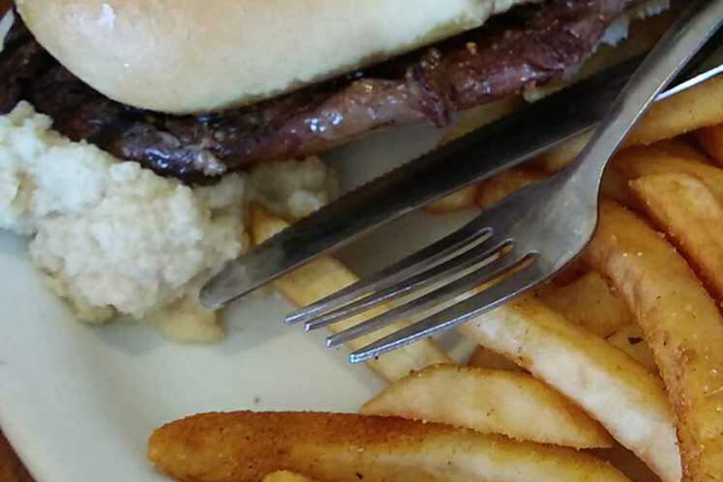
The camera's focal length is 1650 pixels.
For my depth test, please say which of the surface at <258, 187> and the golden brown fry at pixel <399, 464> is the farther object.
The surface at <258, 187>
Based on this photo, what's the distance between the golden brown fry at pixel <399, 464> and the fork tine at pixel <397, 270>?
46 millimetres
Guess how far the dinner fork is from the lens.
338 millimetres
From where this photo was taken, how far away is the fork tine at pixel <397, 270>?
337 millimetres
